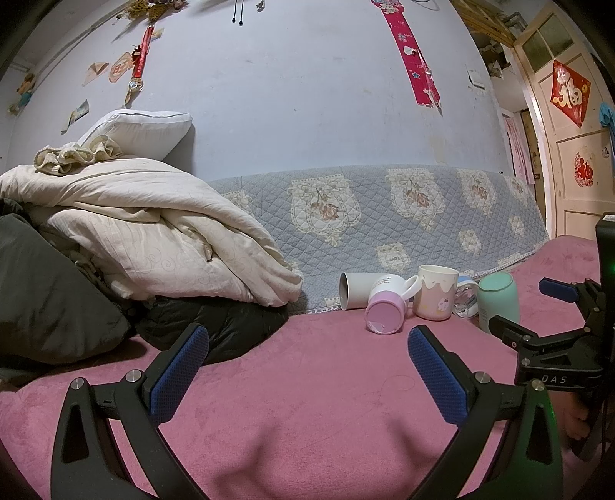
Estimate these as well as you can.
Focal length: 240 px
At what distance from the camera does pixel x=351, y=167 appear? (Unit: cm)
65.6cm.
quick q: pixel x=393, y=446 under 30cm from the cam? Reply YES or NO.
YES.
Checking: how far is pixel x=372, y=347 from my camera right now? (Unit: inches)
12.4in.
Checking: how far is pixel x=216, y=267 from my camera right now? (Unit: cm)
34.1cm.
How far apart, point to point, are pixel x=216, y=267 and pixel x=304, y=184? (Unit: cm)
39.5cm.
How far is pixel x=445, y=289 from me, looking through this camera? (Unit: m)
0.363m.
